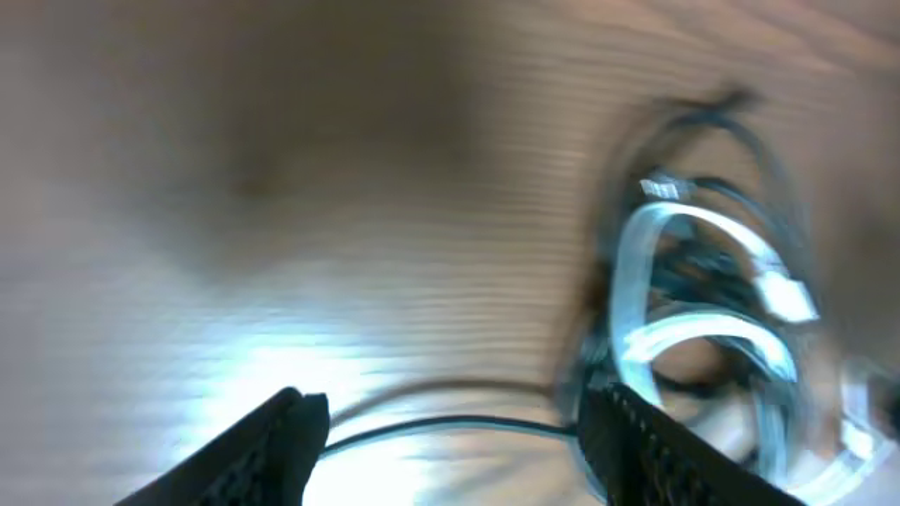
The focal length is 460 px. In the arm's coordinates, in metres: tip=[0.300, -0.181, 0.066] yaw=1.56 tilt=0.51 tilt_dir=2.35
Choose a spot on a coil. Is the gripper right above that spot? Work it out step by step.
Coil: pixel (705, 309)
Spot straight below the gripper: (373, 326)
Gap right in the image: about 0.150 m
Gap up in the image: about -0.002 m
Image right, in the arm's axes = (cos(yaw), sin(yaw)) = (cos(1.56), sin(1.56)) = (0.011, 1.000)
Image up, in the arm's axes = (-sin(yaw), cos(yaw)) = (-1.000, 0.011)
Move = gap right * image right + gap up * image up = 0.150 * (0.011, 1.000) + (-0.002) * (-1.000, 0.011) = (0.004, 0.150) m
Target = tip + move = (0.300, -0.181) + (0.004, 0.150) = (0.304, -0.031) m
Length of the move = sqrt(0.004^2 + 0.150^2) = 0.150 m
Lined up (within 0.02 m)? 0.150 >= 0.02, so no
